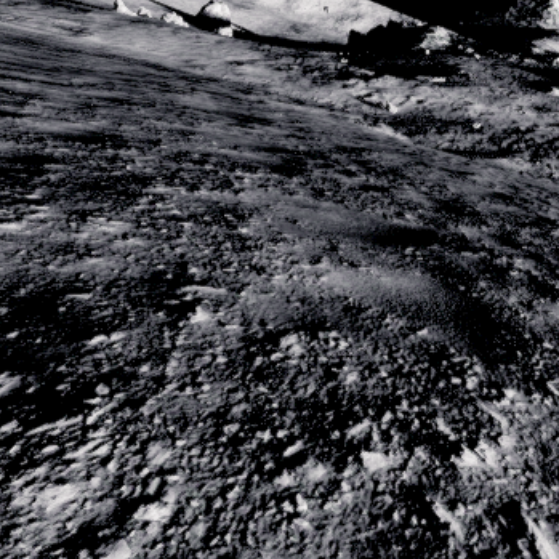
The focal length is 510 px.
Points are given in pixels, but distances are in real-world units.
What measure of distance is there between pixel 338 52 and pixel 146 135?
53837 millimetres

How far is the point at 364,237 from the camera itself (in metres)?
3.72

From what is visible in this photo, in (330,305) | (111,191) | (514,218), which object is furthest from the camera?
(514,218)

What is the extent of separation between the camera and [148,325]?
179cm

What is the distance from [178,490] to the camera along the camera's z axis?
1120 mm

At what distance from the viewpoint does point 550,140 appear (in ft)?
86.3

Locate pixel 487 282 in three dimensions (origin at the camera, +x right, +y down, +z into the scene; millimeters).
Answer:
(1396, 20, 3277)

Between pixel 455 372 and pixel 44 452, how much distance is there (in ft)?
4.59

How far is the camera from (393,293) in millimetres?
2650

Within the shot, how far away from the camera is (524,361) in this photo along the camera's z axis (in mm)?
2159

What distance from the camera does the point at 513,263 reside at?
4.01 m

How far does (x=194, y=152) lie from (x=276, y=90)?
2202 cm

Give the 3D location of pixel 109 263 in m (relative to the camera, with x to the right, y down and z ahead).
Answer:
(-0.69, -0.07, 2.23)

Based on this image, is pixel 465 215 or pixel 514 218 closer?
pixel 465 215

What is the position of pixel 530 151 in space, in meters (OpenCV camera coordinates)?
(12.41, -6.33, 23.89)

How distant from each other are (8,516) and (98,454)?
213mm

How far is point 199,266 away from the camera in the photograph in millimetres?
2422

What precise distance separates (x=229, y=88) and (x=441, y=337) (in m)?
18.5

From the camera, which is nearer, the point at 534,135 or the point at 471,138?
the point at 471,138

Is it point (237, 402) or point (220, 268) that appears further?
point (220, 268)

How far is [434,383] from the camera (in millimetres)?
1796

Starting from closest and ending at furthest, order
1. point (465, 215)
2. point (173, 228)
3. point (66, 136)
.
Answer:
point (173, 228), point (66, 136), point (465, 215)

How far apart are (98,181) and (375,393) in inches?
102
